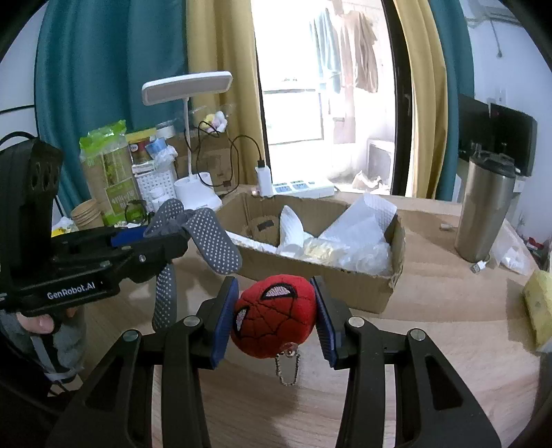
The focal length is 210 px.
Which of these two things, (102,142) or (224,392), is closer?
(224,392)

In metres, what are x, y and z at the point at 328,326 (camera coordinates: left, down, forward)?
(-0.023, 0.040, 0.076)

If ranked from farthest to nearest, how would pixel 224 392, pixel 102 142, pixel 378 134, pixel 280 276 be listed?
pixel 378 134
pixel 102 142
pixel 224 392
pixel 280 276

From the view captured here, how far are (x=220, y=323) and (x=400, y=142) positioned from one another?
4.188ft

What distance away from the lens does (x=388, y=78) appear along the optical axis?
1.071 m

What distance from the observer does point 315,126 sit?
7.299 feet

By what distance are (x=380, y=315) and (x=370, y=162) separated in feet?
8.125

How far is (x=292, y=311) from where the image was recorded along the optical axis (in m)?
0.091

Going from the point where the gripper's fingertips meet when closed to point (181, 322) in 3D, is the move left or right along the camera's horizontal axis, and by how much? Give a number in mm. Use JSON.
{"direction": "left", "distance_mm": 38}

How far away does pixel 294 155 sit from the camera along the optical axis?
2.316 meters

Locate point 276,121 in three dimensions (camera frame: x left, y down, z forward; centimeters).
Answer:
(-4.4, -113.9, 214.3)

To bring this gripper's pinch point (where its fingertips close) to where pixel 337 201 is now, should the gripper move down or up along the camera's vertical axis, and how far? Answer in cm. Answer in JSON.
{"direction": "up", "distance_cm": 7.2}

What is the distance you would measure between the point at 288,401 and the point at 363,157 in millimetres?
2680

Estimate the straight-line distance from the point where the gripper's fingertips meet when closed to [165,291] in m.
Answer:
0.089

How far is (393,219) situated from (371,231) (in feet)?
0.117

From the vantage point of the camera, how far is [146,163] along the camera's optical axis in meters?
0.438

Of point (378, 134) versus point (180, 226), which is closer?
point (180, 226)

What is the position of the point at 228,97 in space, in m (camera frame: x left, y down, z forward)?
(0.136, -0.397, 0.561)

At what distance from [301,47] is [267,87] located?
0.613m

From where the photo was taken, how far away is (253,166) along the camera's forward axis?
0.646 meters

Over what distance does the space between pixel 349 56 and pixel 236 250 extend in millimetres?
1839

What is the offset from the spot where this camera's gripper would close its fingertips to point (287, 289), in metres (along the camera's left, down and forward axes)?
(-0.006, -0.005, -0.030)

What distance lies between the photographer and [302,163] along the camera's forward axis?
2.373m

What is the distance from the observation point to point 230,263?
152 millimetres

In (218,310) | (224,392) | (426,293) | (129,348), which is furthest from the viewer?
(426,293)

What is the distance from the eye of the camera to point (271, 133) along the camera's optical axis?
219.9 cm

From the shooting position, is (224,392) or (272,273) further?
(272,273)
